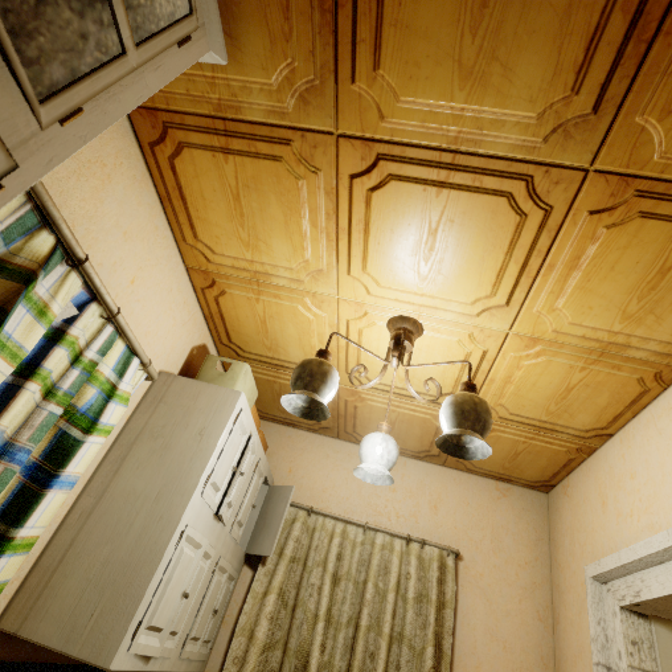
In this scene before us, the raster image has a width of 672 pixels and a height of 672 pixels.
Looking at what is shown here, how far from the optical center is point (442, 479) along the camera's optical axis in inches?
127

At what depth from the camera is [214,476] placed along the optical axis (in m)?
2.04

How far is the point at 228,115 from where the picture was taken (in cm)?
150

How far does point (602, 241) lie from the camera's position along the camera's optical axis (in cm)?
147

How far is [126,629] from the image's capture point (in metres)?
1.59

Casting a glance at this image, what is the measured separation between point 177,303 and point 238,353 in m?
0.65

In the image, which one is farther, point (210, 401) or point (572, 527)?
point (572, 527)

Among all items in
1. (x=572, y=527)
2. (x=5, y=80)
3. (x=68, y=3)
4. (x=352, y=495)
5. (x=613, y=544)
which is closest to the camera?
(x=5, y=80)

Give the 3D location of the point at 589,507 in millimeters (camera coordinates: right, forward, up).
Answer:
(1485, 2500, -995)

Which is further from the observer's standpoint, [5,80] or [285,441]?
[285,441]

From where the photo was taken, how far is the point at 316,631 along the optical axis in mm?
2573

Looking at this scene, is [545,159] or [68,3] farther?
[545,159]

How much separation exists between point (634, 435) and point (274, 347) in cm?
201

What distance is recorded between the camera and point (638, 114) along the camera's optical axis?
1143mm

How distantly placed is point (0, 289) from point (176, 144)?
2.73 ft

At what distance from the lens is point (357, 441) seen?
3.36 metres

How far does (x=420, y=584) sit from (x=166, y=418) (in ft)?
6.16

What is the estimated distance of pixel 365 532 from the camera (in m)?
2.94

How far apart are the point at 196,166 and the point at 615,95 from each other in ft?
4.83

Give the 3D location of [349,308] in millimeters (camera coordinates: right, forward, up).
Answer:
(74, 2147, 143)

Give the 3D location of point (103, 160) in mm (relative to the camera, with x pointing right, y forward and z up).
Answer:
(-861, 1560, 655)

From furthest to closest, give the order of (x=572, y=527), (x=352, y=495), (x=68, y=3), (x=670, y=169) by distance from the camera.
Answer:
1. (x=352, y=495)
2. (x=572, y=527)
3. (x=670, y=169)
4. (x=68, y=3)

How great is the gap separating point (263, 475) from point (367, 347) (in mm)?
1184
